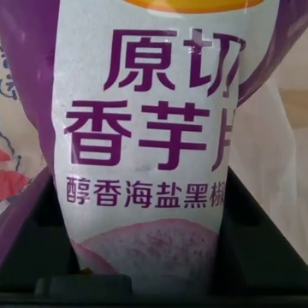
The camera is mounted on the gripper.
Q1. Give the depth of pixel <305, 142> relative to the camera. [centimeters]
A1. Its depth is about 20.5 cm.

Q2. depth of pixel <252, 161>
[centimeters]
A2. Pixel <252, 161> sits about 19.6 cm away.

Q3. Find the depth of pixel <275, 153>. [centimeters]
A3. Estimated at 19.6 cm.

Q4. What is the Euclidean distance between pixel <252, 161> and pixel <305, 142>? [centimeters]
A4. roughly 4.1 cm

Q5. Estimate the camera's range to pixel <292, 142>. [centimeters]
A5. 20.0 cm, roughly.

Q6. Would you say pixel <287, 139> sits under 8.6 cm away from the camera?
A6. no

